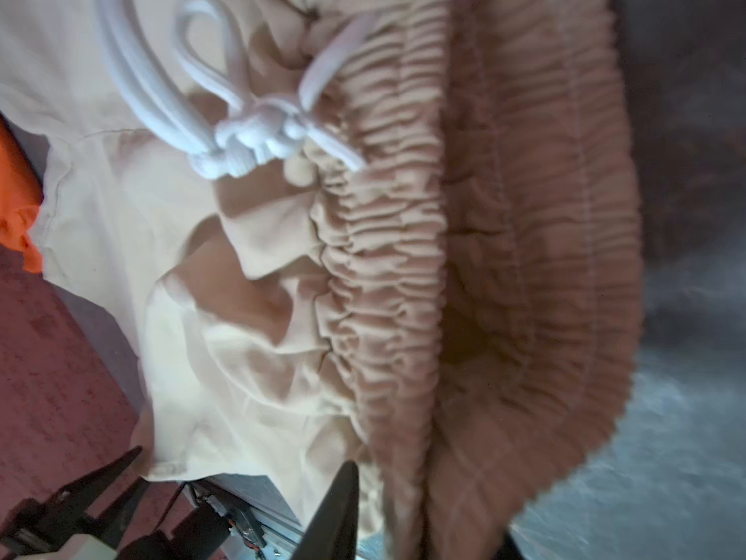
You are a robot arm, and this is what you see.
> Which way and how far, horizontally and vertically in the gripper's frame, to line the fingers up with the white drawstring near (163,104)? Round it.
6 centimeters left, 9 centimeters up
